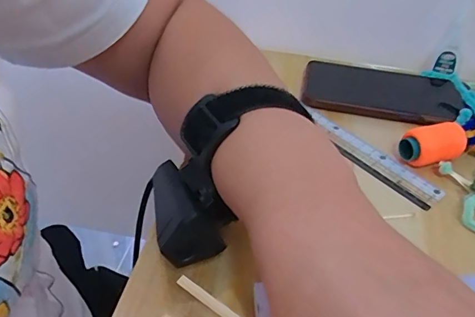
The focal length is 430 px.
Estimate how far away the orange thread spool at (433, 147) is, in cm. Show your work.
Edges: (398, 152), (466, 135)
True size: about 5.6 cm
Size in pixels = sqrt((466 - 398)^2 + (152 - 135)^2) = 70 px
Distance = focal length * true size / size in pixels = 430 * 5.6 / 70 = 34.4 cm
